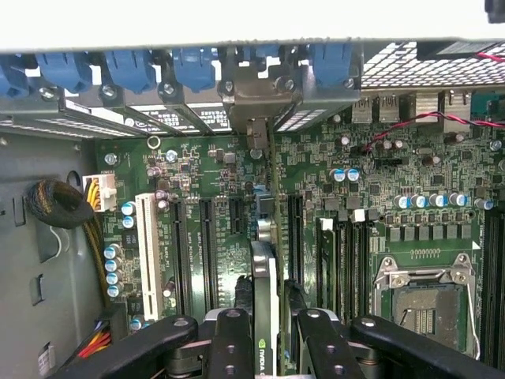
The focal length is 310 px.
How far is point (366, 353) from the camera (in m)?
0.093
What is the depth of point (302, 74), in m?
0.105
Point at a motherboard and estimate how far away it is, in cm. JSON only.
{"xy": [379, 236], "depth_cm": 22.3}
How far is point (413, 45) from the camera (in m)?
0.115
